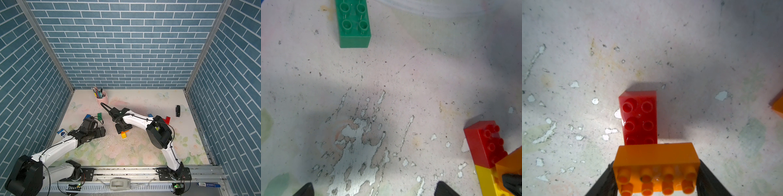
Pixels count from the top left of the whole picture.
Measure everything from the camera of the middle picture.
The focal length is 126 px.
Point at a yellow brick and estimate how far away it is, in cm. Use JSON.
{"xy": [491, 188], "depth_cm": 15.5}
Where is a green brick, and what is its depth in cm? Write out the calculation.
Location: (353, 19)
Endpoints: (337, 20), (368, 17)
Size in pixels = √((368 - 337)² + (20 - 17)²) = 31 px
Real size ≈ 3.1 cm
Depth = focal length × real size / size in pixels = 126 × 3.1 / 31 = 12.6 cm
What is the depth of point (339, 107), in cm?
13.6
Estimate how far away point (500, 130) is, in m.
0.19
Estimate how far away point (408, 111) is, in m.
0.15
